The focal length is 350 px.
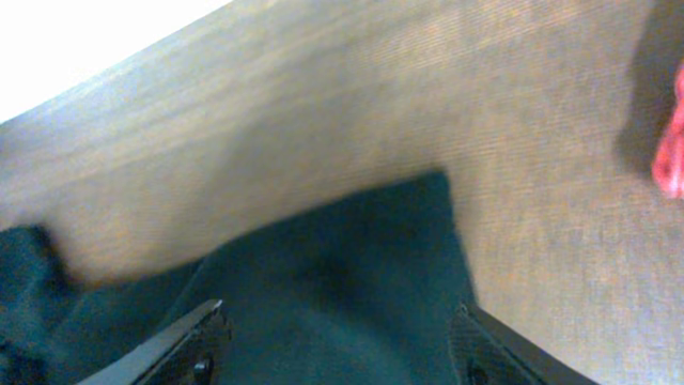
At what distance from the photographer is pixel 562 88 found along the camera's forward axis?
17.9cm

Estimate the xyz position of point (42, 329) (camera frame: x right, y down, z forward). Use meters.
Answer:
(-0.280, 0.131, 0.324)

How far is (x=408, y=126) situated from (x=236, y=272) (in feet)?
0.507

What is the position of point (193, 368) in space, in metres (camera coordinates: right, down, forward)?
(-0.032, 0.039, 0.076)

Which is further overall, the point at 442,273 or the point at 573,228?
the point at 442,273

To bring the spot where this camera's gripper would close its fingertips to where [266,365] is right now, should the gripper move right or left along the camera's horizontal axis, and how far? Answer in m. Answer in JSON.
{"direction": "left", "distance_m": 0.045}

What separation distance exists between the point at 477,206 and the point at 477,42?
0.331ft

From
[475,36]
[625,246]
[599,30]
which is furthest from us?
[475,36]

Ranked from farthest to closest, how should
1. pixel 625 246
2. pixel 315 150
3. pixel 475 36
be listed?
pixel 315 150
pixel 475 36
pixel 625 246

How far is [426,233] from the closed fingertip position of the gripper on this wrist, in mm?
111

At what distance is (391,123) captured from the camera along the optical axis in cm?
22.1

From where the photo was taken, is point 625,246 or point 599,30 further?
point 599,30

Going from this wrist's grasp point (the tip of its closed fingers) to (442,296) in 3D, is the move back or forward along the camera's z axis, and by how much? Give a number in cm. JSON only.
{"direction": "forward", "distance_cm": 8.6}

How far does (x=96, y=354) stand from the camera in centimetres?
28.6

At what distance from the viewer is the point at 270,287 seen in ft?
0.755

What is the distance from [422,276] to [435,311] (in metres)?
0.019

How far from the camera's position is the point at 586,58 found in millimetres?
178

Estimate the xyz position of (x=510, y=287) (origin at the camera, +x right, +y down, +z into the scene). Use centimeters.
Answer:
(8.4, 4.7, 16.8)

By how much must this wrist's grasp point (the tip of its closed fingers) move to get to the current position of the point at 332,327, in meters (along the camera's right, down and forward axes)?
(-0.003, 0.045, 0.109)

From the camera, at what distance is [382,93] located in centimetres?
22.9

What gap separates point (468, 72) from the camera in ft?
0.674

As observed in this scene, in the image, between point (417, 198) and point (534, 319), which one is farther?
point (417, 198)

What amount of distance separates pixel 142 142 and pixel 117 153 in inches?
1.65

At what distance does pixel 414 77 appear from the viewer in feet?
0.726

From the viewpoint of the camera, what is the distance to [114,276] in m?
0.312

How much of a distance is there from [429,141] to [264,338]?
0.529ft

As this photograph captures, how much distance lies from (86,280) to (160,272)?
10.9 centimetres
